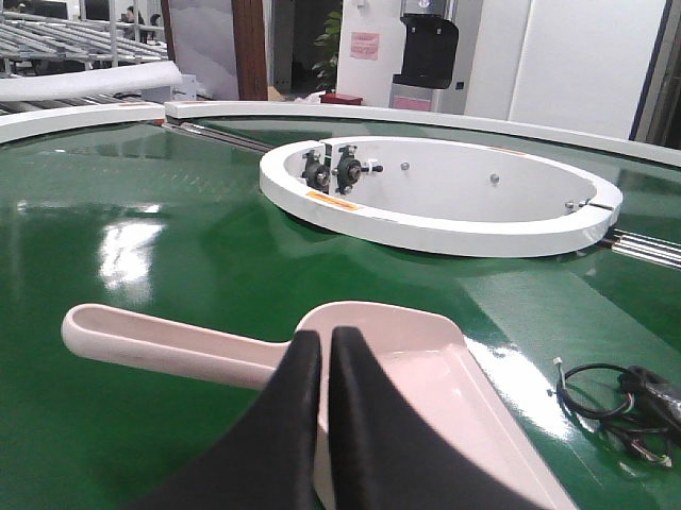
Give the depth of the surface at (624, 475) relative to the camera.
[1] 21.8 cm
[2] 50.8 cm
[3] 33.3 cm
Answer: 3
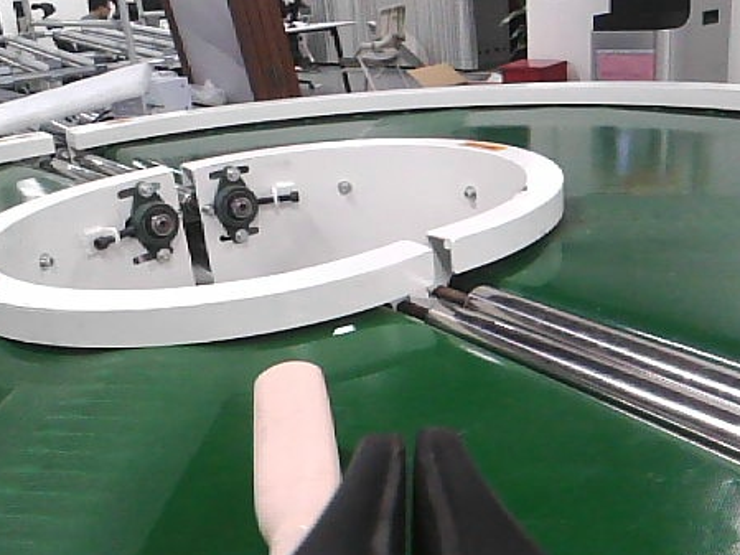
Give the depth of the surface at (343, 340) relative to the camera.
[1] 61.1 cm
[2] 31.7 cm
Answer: 1
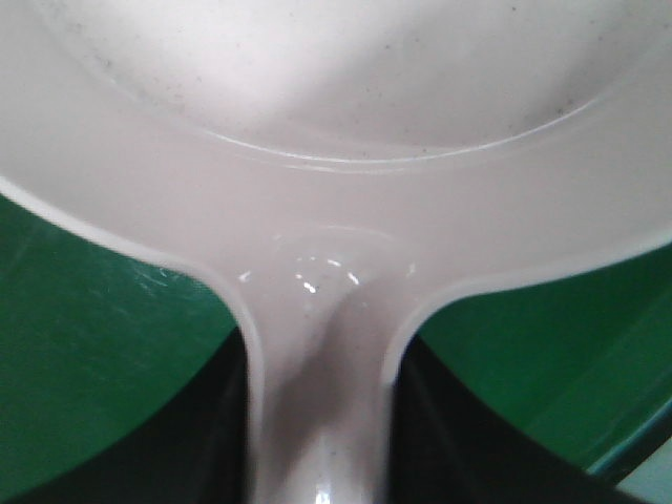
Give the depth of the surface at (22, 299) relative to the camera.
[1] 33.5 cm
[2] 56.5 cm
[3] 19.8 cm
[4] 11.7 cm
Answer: 3
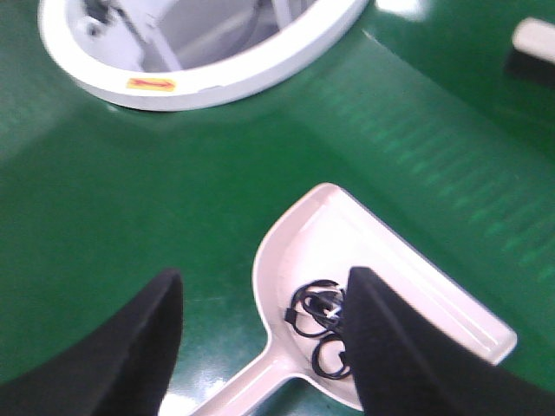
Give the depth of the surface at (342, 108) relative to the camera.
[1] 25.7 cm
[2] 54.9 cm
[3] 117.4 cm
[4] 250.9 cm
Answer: 2
